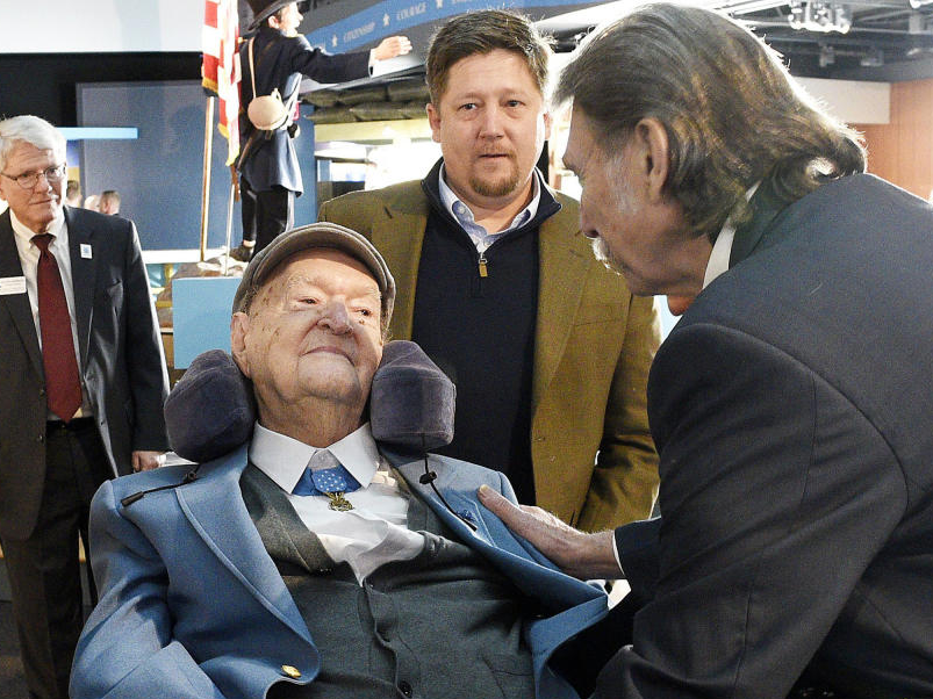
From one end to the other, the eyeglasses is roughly 0.14 m.
